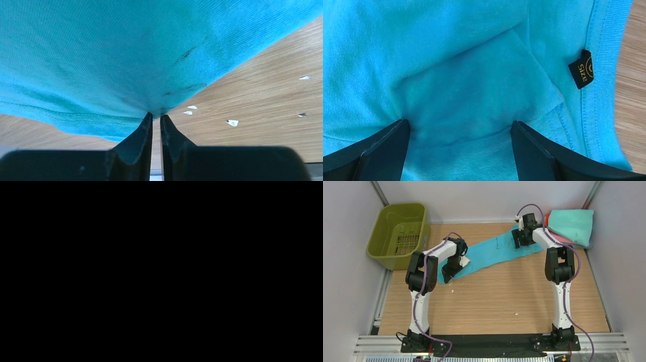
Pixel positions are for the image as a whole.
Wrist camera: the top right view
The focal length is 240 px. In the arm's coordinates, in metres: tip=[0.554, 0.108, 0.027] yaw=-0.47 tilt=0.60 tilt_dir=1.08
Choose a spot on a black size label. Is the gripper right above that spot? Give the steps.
Black size label: pixel (581, 69)
Going straight down, the gripper lands at: (458, 125)
Error right in the image ~ 0.072 m
Error up in the image ~ 0.037 m
Image right, in the arm's axes = (cos(yaw), sin(yaw)) = (cos(-0.47), sin(-0.47)) = (0.892, -0.453)
Image up, in the arm's axes = (-sin(yaw), cos(yaw)) = (0.453, 0.892)
Move = error right * image right + error up * image up = 0.072 * (0.892, -0.453) + 0.037 * (0.453, 0.892) = (0.081, 0.000) m
New position = tip + move = (0.554, 0.108) + (0.081, 0.000) = (0.635, 0.108) m
Length of the move = sqrt(0.081**2 + 0.000**2) = 0.081 m
Lined up (within 0.02 m)? 0.081 >= 0.02, so no
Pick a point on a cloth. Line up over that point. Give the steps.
Cloth: pixel (450, 31)
Going straight down, the gripper lands at: (458, 125)
Error right in the image ~ -0.004 m
Error up in the image ~ 0.057 m
Image right, in the arm's axes = (cos(yaw), sin(yaw)) = (cos(-0.47), sin(-0.47)) = (0.892, -0.453)
Image up, in the arm's axes = (-sin(yaw), cos(yaw)) = (0.453, 0.892)
Move = error right * image right + error up * image up = -0.004 * (0.892, -0.453) + 0.057 * (0.453, 0.892) = (0.022, 0.053) m
New position = tip + move = (0.554, 0.108) + (0.022, 0.053) = (0.576, 0.161) m
Length of the move = sqrt(0.022**2 + 0.053**2) = 0.057 m
Lined up to begin with (within 0.02 m)? 0.057 >= 0.02, so no
